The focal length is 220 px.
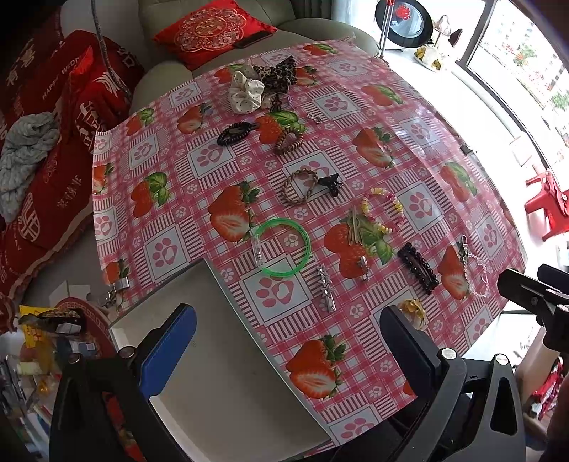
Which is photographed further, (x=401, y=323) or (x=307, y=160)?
(x=307, y=160)

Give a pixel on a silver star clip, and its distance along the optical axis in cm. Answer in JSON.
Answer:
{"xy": [326, 289], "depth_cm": 26.8}

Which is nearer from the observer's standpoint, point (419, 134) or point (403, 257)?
point (403, 257)

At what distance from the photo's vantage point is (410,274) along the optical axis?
0.270 metres

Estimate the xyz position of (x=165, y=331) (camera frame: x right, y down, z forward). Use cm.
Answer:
(-5.4, 4.0, 8.1)

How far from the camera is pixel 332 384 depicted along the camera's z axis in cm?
23.9

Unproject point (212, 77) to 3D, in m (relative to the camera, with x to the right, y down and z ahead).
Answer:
(-0.182, -0.405, 0.403)

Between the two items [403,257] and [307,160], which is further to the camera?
[307,160]

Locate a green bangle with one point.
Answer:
(282, 246)

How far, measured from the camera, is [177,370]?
0.800 feet

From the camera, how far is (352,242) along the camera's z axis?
0.933 ft

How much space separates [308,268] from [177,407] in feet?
0.953

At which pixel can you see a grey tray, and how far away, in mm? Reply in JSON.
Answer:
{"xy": [227, 372], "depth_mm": 242}

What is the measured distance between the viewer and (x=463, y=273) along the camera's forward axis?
263 mm

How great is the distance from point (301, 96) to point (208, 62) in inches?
22.79

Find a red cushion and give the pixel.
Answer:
(210,30)

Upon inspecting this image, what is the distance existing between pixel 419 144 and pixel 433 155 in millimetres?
34

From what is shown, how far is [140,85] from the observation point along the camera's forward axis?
522 millimetres

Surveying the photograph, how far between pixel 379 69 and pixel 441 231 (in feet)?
1.439

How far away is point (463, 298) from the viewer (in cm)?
25.2

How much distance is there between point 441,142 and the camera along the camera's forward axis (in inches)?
12.92

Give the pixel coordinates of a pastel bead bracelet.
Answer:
(384, 210)

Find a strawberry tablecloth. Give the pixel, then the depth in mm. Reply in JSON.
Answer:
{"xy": [408, 141], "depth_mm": 325}
